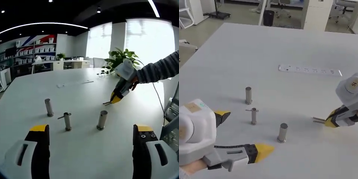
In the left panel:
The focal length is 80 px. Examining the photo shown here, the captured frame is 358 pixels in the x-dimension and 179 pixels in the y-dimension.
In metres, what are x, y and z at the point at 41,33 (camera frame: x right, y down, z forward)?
(-3.186, -3.768, 3.474)

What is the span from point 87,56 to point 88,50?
36.7cm

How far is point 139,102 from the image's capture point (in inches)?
15.60

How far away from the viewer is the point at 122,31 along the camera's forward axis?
2.129m

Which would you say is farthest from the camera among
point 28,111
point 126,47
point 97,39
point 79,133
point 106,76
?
point 97,39

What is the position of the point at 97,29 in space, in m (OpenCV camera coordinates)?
(0.440, -3.124, 3.268)

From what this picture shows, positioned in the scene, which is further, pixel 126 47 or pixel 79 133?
pixel 126 47

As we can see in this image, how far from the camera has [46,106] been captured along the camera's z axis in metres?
0.232

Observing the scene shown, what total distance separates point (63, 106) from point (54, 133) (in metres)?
0.138

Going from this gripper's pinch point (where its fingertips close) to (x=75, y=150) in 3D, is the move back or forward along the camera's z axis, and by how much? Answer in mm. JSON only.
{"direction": "forward", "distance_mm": 36}

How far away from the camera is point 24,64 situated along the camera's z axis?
3.446 metres

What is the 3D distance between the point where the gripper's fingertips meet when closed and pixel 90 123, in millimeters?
141

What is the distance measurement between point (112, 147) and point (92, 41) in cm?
453.1

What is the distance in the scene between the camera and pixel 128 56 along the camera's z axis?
762 mm

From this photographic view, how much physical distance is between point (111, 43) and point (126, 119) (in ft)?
10.455

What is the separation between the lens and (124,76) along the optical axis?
10.90 inches

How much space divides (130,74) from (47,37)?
19.276 ft

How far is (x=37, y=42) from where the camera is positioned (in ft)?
11.513

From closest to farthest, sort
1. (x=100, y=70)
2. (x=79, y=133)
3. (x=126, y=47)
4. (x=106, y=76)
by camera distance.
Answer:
(x=79, y=133), (x=106, y=76), (x=100, y=70), (x=126, y=47)

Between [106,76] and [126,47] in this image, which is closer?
[106,76]

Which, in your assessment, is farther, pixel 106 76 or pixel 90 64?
pixel 90 64

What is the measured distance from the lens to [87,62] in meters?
3.398

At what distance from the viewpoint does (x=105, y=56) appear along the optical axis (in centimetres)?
325.2

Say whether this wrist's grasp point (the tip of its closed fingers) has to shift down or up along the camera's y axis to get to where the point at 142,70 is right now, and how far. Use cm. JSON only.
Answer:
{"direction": "up", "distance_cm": 13.8}

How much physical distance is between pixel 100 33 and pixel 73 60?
1.959m

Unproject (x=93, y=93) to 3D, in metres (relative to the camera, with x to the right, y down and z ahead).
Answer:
(0.025, 0.022, 0.455)

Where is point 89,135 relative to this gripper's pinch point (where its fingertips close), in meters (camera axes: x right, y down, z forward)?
(-0.005, 0.070, 0.086)
